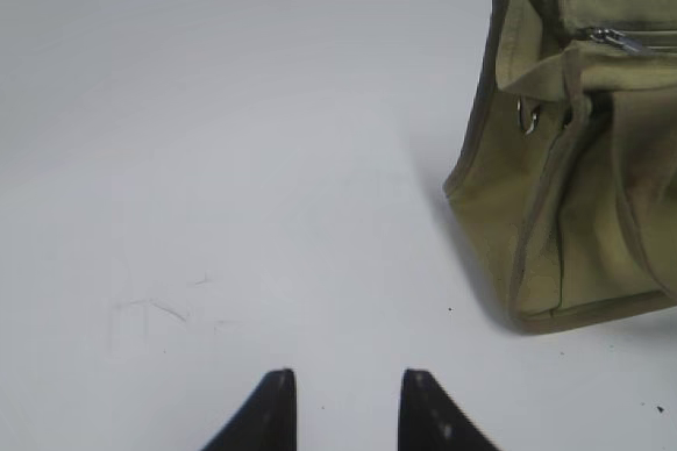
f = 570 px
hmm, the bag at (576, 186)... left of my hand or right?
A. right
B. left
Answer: A. right
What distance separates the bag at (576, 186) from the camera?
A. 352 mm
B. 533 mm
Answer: A. 352 mm
